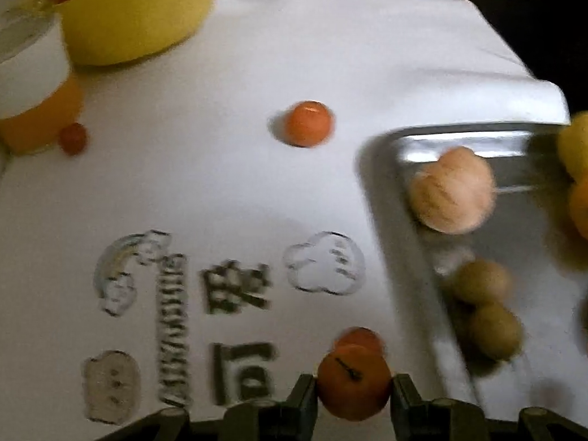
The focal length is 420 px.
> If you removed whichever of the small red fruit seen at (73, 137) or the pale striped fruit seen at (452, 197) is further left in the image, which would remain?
the pale striped fruit
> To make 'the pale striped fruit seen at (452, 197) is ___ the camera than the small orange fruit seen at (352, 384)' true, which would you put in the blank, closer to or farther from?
farther from
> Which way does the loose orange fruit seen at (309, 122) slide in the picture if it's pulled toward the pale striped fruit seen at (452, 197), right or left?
right
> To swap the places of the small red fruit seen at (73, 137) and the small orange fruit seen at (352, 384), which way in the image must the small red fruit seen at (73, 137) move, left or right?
right
